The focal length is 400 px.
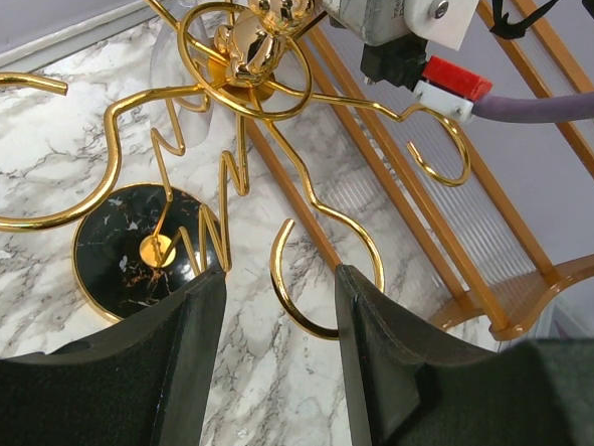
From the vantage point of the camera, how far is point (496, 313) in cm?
40.2

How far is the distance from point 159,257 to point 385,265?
0.315m

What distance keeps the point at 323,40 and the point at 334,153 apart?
0.192m

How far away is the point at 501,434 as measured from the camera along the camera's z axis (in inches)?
1.48

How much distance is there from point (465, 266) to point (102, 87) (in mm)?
461

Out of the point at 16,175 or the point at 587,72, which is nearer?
the point at 16,175

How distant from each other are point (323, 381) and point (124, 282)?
245 millimetres

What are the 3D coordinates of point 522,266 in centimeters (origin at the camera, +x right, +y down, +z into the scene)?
(28.0, 5.4, 48.4)

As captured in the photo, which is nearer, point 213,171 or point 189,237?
point 189,237

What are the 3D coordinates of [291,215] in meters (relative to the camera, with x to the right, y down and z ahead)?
(-0.007, -0.009, 0.521)

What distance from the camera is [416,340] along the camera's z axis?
0.077 metres

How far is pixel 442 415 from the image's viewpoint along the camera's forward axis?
0.167 ft

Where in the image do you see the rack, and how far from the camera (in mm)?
[242,40], 163 mm

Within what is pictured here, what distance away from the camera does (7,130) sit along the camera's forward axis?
1.309ft

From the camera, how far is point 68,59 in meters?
0.460

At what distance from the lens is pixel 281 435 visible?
409 millimetres

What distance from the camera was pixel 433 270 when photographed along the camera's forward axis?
23.78 inches

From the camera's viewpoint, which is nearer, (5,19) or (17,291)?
(17,291)
